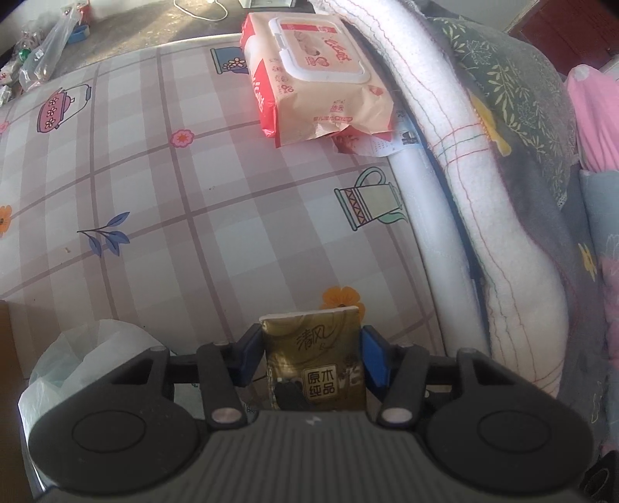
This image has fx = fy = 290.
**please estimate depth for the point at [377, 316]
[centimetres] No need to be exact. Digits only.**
22

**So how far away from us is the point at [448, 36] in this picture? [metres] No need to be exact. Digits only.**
0.22

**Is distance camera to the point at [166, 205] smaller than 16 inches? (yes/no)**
Yes.

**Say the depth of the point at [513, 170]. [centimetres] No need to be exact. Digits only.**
20

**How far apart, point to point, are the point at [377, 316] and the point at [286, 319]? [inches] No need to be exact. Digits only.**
4

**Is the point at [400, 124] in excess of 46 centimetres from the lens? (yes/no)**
No.

